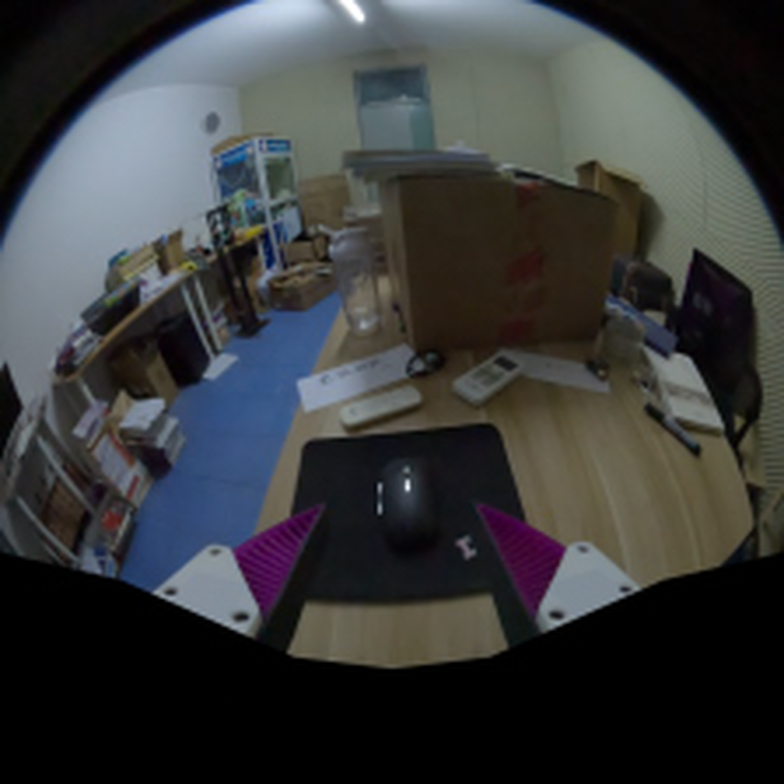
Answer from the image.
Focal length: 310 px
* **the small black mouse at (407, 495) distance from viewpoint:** 28.7 centimetres
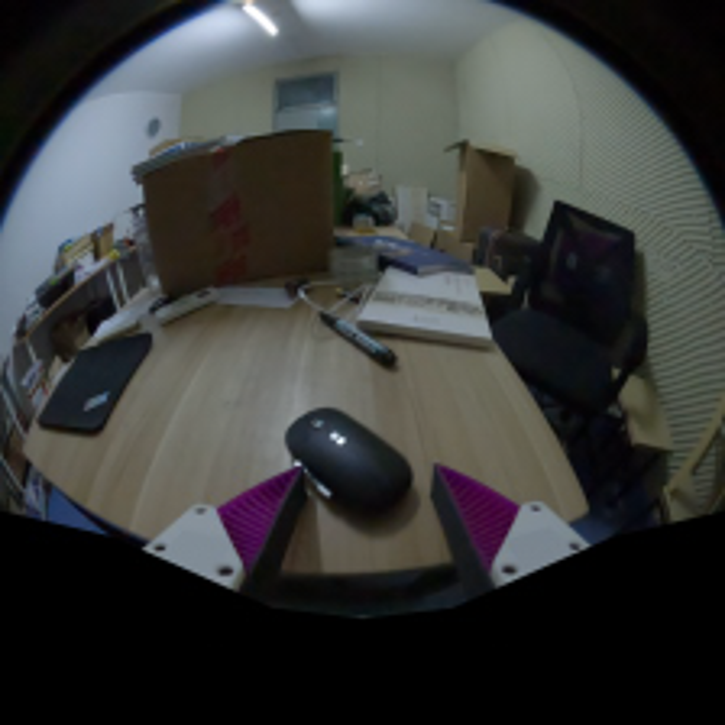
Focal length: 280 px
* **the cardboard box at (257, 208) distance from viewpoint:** 45.9 centimetres
